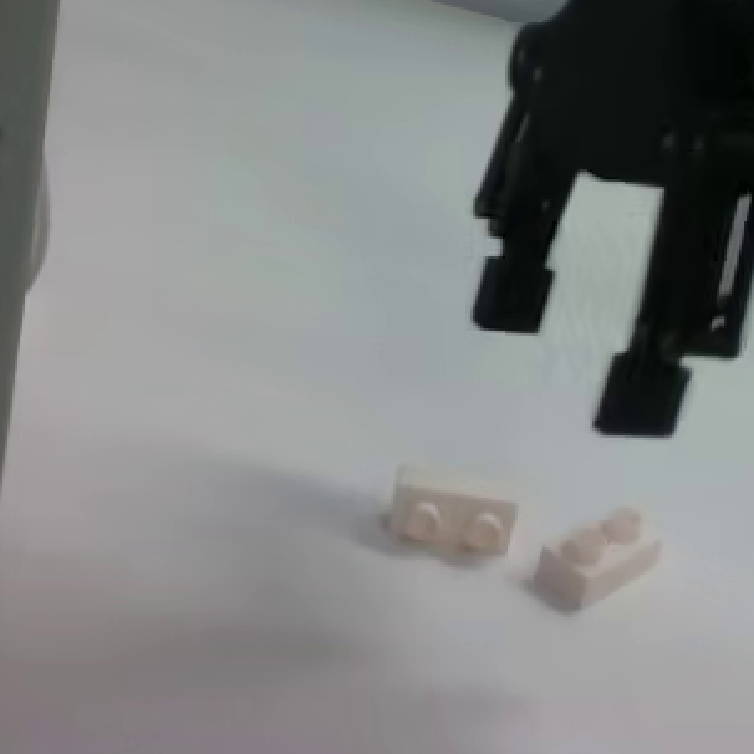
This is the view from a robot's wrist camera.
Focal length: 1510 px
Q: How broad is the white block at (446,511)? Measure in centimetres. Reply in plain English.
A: The white block at (446,511) measures 1.9 centimeters across.
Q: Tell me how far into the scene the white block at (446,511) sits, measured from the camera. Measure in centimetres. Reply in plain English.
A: The white block at (446,511) appears at a camera distance of 38.3 centimeters.
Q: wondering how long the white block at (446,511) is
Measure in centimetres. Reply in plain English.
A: The object referred to as the white block at (446,511) is roughly 3.1 centimeters long.
